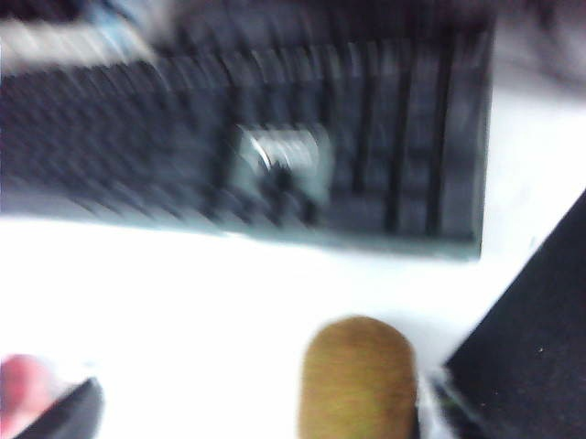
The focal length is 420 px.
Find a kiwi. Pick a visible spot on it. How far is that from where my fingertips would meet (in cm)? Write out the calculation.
Where the fingertips would meet: at (259, 380), depth ~ 9.6 cm
Kiwi: at (357, 377), depth ~ 17.4 cm
Forward = object depth - fingertip depth = 17.4 - 9.6 = 7.8 cm
Right of the fingertips ~ 3.4 cm
Down from the fingertips ~ 2.9 cm
Total distance = sqrt(forward**2 + right**2 + down**2) = sqrt(7.8**2 + 3.4**2 + 2.9**2) = 9.0 cm
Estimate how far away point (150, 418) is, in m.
0.248
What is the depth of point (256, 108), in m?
0.256
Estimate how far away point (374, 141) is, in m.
0.223
